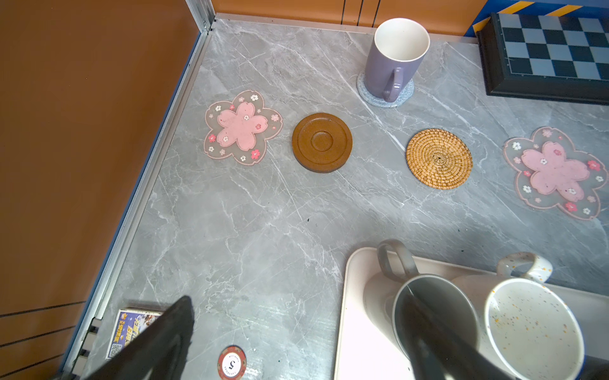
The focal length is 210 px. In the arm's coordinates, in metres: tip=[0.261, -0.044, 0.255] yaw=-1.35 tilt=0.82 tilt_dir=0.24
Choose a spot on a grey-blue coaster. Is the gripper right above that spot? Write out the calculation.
Grey-blue coaster: pixel (365, 93)
Spot straight below the gripper: (298, 282)
Gap right in the image ≈ 0.136 m
Gap up in the image ≈ 0.317 m
Image right, in the arm's axes = (cos(yaw), sin(yaw)) = (cos(-1.35), sin(-1.35)) = (0.219, -0.976)
Image up, in the arm's axes = (-sin(yaw), cos(yaw)) = (0.976, 0.219)
Move = gap right × image right + gap up × image up = 0.136 × (0.219, -0.976) + 0.317 × (0.976, 0.219) = (0.339, -0.063) m
Target = tip + move = (0.261, -0.044) + (0.339, -0.063) = (0.600, -0.107) m
Length of the move = √(0.339² + (-0.063)²) = 0.345 m
Lined up (within 0.02 m)? 0.345 ≥ 0.02, so no
